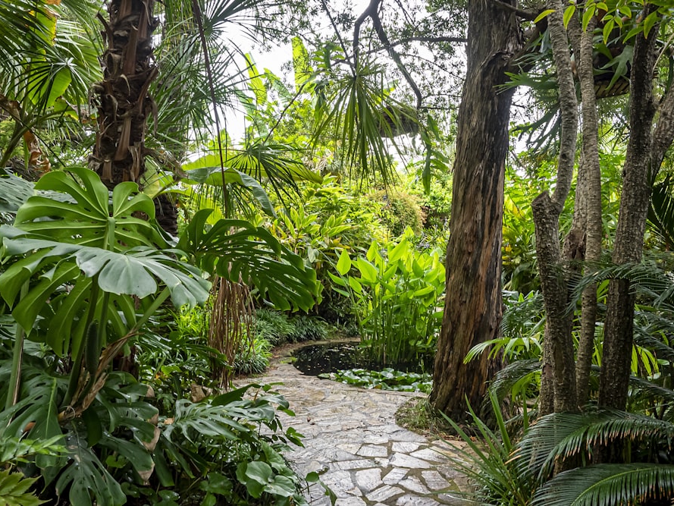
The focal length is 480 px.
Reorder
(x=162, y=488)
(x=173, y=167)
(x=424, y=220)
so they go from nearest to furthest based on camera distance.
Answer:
(x=162, y=488), (x=173, y=167), (x=424, y=220)

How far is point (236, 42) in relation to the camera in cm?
222

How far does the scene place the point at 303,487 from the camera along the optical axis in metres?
2.15

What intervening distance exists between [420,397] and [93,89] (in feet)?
9.77

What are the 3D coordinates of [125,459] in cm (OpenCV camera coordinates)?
(-70, 68, 158)

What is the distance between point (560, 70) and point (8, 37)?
2.67 metres

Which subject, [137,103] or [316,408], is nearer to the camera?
[137,103]

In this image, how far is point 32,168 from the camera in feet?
10.9

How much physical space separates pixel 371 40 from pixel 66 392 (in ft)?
10.6

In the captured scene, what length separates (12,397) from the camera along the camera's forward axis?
4.43 ft

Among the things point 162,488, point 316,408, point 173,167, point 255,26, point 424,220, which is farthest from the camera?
point 424,220

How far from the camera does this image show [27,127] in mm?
1792

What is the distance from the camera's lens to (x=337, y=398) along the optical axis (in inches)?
151

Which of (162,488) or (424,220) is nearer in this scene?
(162,488)

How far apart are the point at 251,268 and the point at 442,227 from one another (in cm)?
823

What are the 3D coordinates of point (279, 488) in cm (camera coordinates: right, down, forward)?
(-21, 84, 172)

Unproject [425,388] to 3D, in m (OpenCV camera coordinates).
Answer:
(0.77, 1.18, 4.19)

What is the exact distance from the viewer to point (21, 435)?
123cm

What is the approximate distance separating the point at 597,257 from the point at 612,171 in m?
3.16

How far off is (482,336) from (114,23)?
2.55 metres

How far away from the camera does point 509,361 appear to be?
3.35 m

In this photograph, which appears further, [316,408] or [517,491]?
[316,408]

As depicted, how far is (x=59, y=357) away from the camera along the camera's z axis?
165 cm
